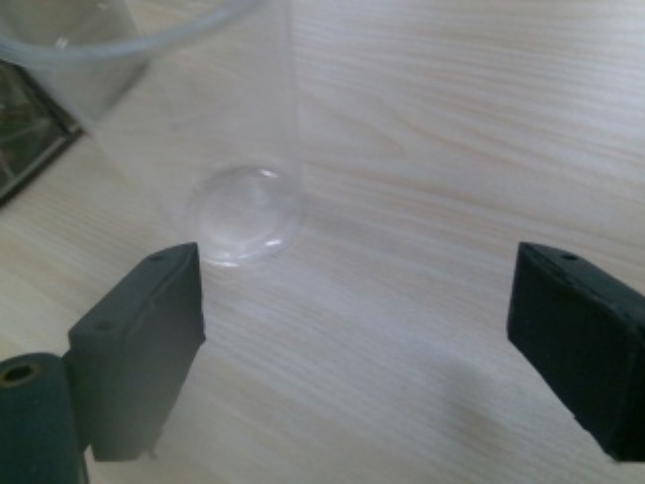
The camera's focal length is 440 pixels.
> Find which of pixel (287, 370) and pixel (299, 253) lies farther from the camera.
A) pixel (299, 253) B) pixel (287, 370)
A) pixel (299, 253)
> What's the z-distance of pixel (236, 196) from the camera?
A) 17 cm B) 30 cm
A) 17 cm
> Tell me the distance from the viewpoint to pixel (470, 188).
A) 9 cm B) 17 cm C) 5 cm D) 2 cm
B) 17 cm
